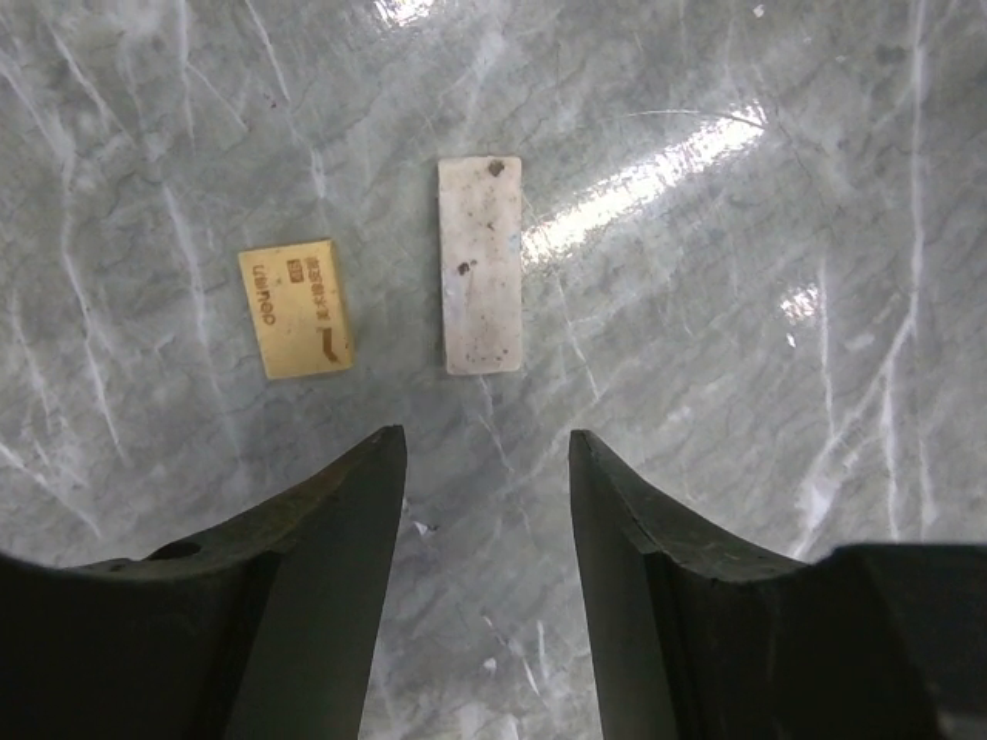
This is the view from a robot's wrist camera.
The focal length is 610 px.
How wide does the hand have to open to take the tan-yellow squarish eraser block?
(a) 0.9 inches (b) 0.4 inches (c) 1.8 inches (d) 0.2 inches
a
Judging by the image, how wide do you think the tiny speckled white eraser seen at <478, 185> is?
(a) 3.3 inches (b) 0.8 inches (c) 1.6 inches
b
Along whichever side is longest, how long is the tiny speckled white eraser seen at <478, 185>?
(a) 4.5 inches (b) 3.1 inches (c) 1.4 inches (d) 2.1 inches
d
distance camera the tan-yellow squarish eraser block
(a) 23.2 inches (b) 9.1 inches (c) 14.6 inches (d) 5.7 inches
d
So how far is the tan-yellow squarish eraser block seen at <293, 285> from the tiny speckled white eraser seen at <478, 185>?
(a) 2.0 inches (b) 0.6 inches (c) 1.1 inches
a
